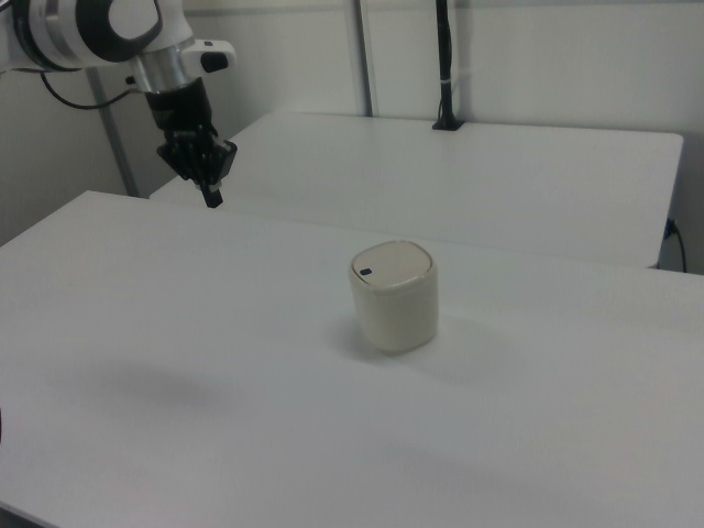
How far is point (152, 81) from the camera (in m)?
0.818
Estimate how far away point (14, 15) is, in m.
0.731
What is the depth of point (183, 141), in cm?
89.7
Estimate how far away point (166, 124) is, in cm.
85.6
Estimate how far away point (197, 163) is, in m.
0.899
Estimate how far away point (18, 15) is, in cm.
72.9
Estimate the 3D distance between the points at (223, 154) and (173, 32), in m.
0.159
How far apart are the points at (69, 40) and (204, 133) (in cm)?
20.5
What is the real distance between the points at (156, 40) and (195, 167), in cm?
17.8
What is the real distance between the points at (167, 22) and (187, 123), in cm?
12.4
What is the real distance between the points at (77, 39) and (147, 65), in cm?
11.1
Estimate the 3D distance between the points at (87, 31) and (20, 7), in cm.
9.7
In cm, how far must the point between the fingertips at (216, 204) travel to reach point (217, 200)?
1.8
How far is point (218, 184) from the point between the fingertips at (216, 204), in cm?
3.4
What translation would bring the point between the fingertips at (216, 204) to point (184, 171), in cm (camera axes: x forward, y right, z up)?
-2.5, -3.9, 4.4
